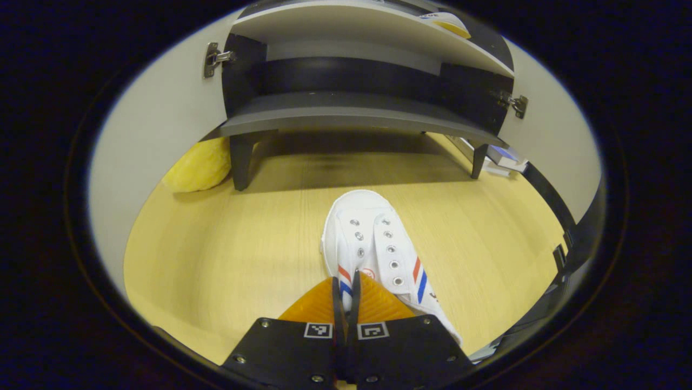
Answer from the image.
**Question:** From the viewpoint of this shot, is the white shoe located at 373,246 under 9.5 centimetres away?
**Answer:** no

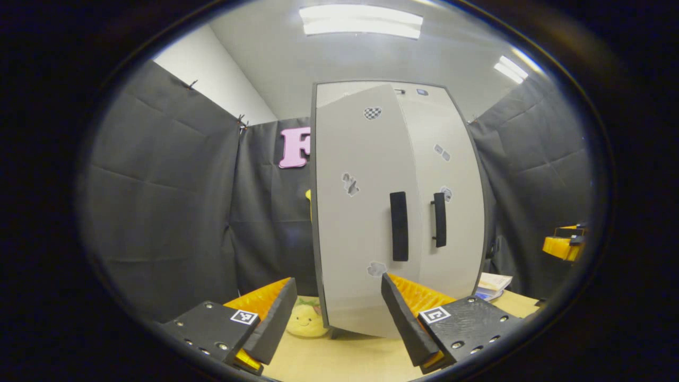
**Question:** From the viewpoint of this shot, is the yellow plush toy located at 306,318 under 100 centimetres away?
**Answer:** yes

